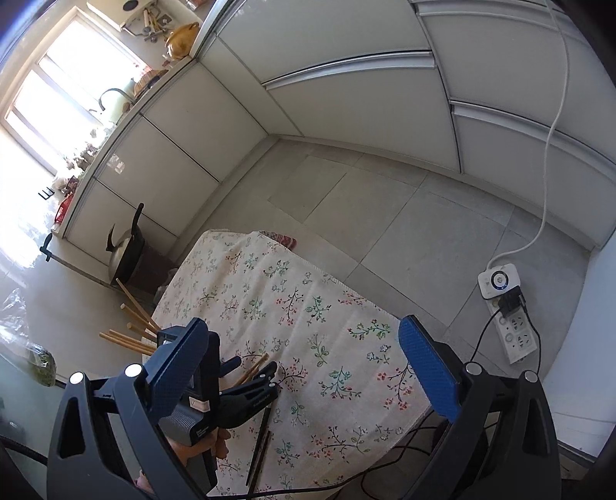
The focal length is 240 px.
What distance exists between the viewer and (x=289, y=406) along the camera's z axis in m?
0.281

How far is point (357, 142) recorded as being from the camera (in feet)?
2.450

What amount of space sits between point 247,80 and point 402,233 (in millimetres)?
878

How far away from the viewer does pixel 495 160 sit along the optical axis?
0.354m

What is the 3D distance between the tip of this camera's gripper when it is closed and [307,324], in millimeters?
208

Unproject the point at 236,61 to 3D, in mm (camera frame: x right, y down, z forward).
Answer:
(-269, -768, 681)

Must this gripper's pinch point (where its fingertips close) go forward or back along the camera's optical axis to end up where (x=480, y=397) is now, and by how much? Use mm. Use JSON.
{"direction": "back", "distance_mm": 81}

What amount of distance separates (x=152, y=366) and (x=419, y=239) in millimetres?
623

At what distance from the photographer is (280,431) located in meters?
0.263

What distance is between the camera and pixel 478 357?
14.23 inches

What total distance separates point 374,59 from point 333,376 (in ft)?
1.946

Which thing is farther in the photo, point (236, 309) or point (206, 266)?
point (206, 266)

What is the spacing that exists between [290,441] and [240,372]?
14.7cm

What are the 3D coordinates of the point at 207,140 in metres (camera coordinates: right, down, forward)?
(-0.526, -0.618, 1.099)

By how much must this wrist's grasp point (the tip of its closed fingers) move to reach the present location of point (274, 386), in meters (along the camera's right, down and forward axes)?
(-0.038, 0.125, 0.128)

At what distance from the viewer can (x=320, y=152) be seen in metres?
1.021

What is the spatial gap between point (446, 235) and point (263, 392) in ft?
1.783

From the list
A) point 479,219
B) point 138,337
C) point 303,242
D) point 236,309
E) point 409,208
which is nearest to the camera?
point 236,309

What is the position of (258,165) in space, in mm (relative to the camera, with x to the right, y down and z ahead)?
(-276, -531, 1324)

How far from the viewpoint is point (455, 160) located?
1.526ft

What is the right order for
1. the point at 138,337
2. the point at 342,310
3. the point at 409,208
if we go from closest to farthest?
the point at 342,310, the point at 409,208, the point at 138,337

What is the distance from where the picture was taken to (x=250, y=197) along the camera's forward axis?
117.5 cm

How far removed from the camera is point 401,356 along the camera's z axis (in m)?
0.239

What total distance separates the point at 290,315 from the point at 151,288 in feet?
3.396

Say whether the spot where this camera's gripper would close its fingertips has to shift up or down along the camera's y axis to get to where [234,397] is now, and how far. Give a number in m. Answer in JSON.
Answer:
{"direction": "down", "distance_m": 0.120}

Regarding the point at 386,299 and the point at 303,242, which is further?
the point at 303,242
